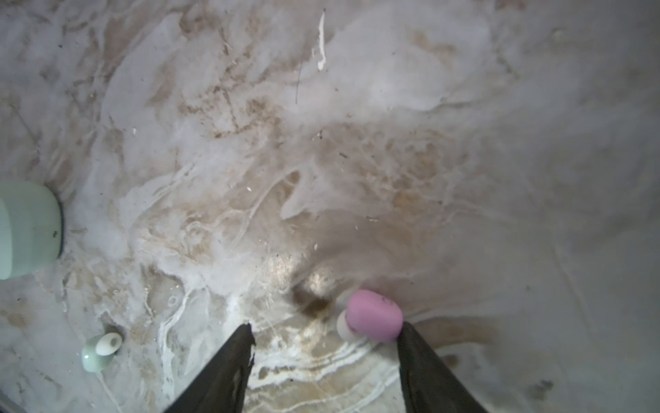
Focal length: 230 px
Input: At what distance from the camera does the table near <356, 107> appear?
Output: 89 mm
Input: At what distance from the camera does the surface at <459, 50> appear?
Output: 76 mm
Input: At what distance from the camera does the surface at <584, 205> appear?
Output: 72 mm
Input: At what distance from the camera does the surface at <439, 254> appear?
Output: 87 mm
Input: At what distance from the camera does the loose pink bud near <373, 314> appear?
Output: 90 mm
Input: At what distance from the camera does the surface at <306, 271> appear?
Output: 106 mm
